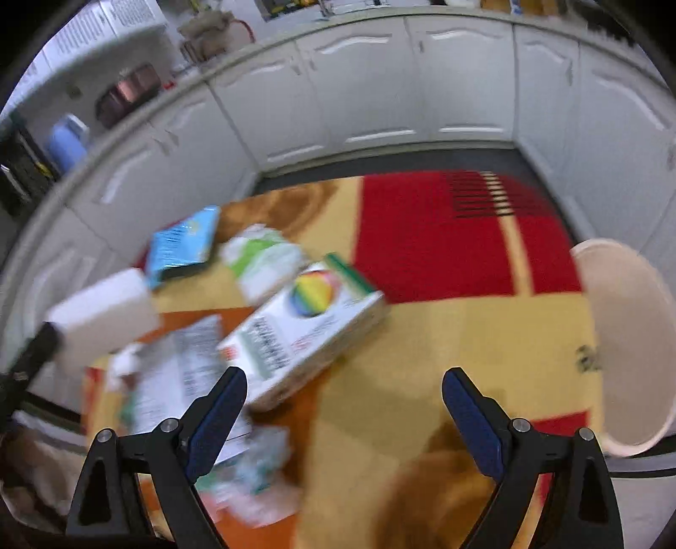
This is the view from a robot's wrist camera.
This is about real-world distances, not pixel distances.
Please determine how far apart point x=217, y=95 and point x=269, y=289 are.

about 1281 mm

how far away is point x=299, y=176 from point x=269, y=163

about 192 mm

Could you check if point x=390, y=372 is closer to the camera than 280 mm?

yes

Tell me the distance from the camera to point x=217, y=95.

about 845 mm

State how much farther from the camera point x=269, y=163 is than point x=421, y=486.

about 1122 mm

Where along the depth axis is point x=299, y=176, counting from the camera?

about 1240 mm

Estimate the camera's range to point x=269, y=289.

about 189 mm

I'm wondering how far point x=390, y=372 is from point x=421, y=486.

about 71 mm

